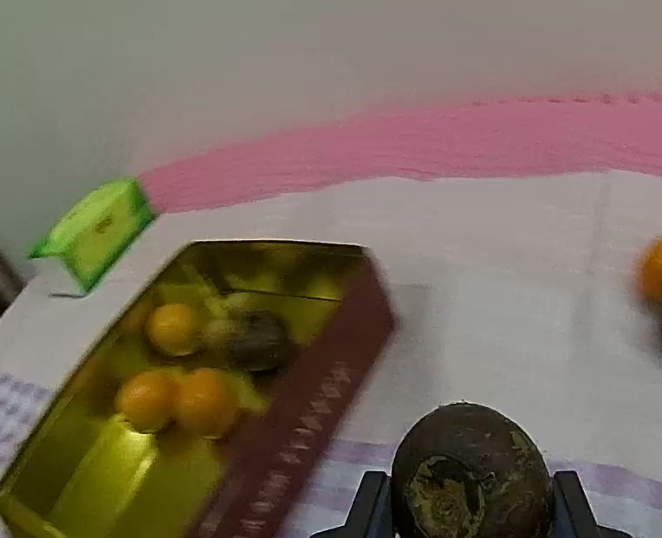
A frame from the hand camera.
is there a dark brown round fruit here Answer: Yes
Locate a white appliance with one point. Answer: Not in this picture
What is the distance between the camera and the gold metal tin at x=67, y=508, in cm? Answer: 29.8
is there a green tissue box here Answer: Yes
